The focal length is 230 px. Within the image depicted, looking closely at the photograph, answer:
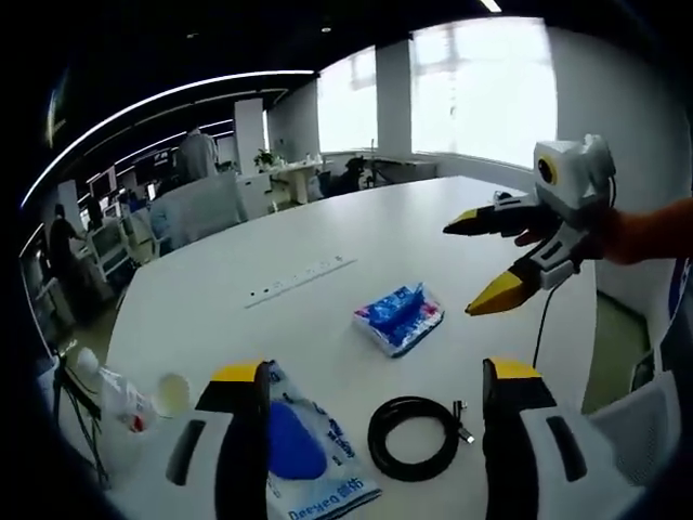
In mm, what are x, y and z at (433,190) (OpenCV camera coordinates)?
(381, -446, 1246)

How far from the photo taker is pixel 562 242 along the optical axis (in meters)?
0.130

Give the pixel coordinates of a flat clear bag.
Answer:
(303, 460)

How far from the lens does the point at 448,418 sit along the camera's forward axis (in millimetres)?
216

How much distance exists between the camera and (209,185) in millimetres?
932

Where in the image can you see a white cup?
(173,392)

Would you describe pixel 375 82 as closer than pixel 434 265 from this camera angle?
No

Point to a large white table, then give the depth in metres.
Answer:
(434, 229), 0.732 metres

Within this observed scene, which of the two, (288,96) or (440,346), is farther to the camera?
(288,96)

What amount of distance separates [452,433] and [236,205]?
1287mm

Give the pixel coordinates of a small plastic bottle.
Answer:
(113, 397)

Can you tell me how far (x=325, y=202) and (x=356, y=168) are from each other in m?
1.634

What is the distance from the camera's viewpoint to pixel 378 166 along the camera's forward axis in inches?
107.28

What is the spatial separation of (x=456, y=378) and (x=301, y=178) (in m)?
3.945

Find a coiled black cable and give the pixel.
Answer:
(416, 436)

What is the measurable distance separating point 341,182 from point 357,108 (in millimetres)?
1561

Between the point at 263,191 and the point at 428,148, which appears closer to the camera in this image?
the point at 428,148

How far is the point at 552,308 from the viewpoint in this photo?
0.368 metres

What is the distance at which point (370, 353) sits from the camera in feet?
1.072

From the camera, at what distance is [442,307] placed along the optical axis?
0.389m

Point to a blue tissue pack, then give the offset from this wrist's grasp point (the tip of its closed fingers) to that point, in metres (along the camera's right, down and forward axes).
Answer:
(399, 317), offset (0.052, 0.032, 0.236)

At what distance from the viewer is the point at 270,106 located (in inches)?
189.12

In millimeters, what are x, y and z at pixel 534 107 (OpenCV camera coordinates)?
(1565, -1498, 1325)
